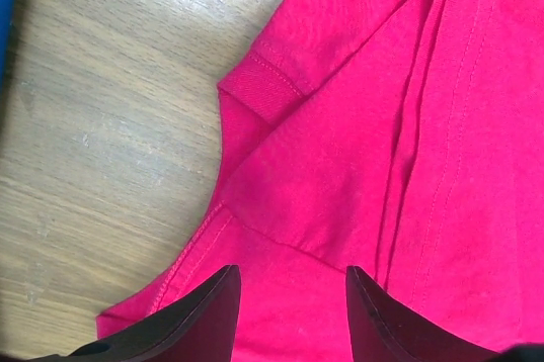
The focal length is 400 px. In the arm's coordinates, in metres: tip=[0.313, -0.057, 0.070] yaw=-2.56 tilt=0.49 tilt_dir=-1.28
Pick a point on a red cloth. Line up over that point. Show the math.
Red cloth: at (425, 131)
Where the gripper would land: (279, 220)
Offset right in the picture ~ 0.071 m
Offset up in the picture ~ 0.042 m
Picture right, in the arm's axes = (cos(yaw), sin(yaw)) = (cos(-2.56), sin(-2.56)) = (-0.836, -0.549)
Picture up, in the arm's axes = (-sin(yaw), cos(yaw)) = (0.549, -0.836)
Move = offset right * picture right + offset up * picture up = 0.071 * (-0.836, -0.549) + 0.042 * (0.549, -0.836) = (-0.036, -0.074) m
Target = tip + move = (0.313, -0.057) + (-0.036, -0.074) = (0.277, -0.131) m
Distance to move = sqrt((-0.036)**2 + (-0.074)**2) = 0.082 m
Lined up already (within 0.02 m)? 0.082 >= 0.02, so no
